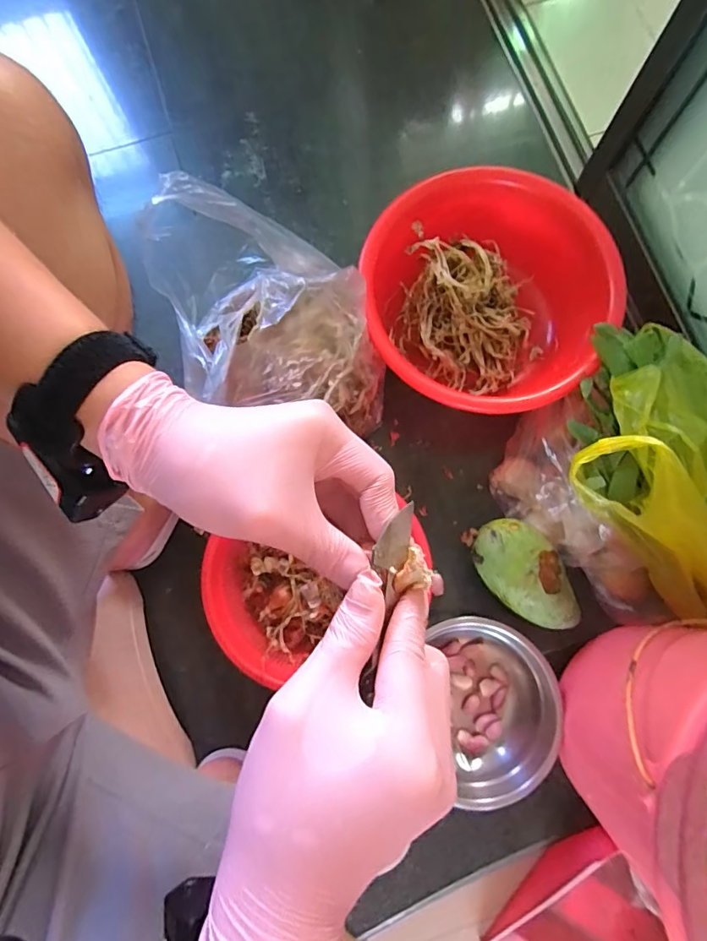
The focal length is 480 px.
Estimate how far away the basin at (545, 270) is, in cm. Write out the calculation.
Opposite edges: (365, 290), (627, 290)
Actual size ≈ 37.5 cm
Size in pixels = 627 − 365 = 262 px
Depth = focal length × actual size / size in pixels = 480 × 37.5 / 262 = 68.7 cm
